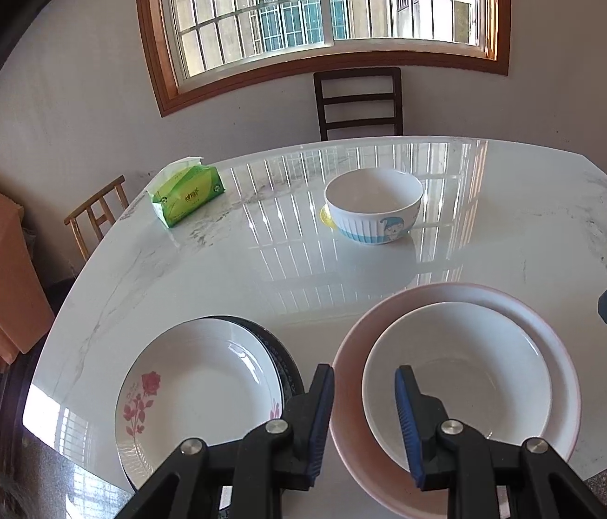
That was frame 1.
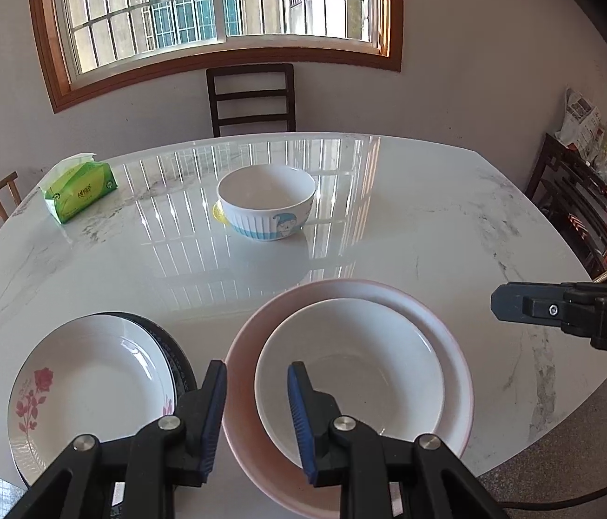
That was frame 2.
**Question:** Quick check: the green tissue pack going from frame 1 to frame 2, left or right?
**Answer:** Left

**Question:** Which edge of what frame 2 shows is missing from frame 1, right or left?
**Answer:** Right

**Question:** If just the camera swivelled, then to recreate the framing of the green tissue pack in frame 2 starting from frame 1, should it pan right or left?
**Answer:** Right

